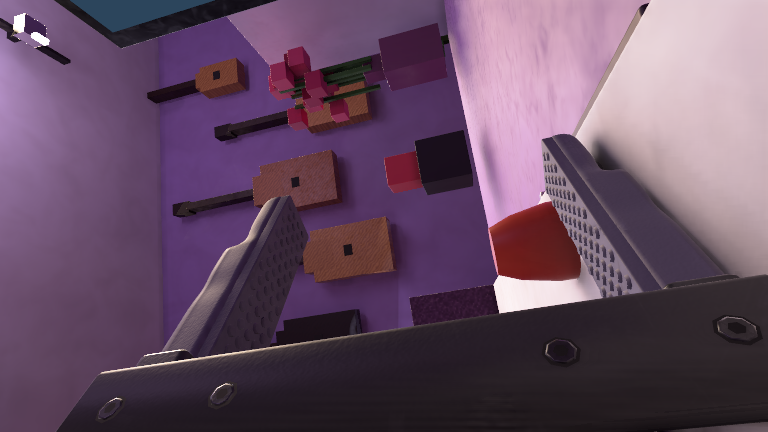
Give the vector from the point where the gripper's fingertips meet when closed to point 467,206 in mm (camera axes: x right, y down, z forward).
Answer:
(756, -79, 3729)

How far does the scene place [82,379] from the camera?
132.20 inches

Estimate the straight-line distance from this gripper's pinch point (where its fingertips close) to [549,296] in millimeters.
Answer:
162

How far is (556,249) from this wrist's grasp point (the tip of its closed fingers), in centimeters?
6.8

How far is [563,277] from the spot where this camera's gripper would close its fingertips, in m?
0.080

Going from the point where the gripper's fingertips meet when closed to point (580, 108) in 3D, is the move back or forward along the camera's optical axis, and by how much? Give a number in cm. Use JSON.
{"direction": "forward", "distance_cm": 11.1}

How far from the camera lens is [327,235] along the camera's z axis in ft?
12.828

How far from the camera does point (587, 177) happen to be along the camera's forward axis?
0.110 m

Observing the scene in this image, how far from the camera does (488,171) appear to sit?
1.068 meters

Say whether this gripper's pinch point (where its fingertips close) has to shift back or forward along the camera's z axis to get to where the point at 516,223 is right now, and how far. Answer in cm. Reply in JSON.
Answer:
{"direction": "forward", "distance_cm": 3.2}

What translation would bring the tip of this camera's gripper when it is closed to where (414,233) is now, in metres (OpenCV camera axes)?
(0.273, 0.172, 3.786)

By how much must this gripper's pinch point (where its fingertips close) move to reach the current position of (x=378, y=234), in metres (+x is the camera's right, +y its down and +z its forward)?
(-0.061, 0.175, 3.652)

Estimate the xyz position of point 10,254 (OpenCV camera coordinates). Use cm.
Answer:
(-266.3, 27.5, 301.2)

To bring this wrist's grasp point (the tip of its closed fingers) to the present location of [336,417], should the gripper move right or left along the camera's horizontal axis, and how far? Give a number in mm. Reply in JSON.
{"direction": "left", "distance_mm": 17}

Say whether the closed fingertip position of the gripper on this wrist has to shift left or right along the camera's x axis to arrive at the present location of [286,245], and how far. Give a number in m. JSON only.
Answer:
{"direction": "left", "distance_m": 0.044}

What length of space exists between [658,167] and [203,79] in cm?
516.0

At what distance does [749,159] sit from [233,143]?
4888mm

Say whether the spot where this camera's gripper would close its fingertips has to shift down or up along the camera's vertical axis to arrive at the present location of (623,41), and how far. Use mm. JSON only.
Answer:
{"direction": "up", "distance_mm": 48}

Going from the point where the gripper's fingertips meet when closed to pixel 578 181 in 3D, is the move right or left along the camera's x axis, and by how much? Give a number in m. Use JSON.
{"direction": "right", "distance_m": 0.040}

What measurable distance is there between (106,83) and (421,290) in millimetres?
3697
